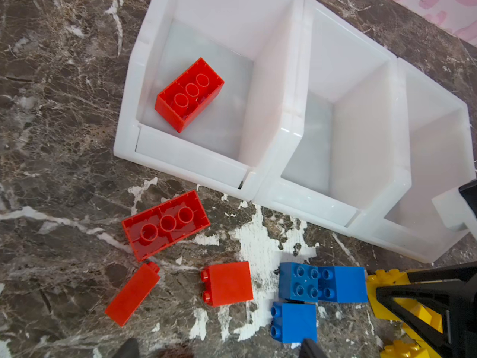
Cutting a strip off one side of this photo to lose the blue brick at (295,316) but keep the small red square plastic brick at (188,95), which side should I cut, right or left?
Right
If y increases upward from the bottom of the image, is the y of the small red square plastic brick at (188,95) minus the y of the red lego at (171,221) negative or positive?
Positive
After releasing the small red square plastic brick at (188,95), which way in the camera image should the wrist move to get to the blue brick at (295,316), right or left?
Right
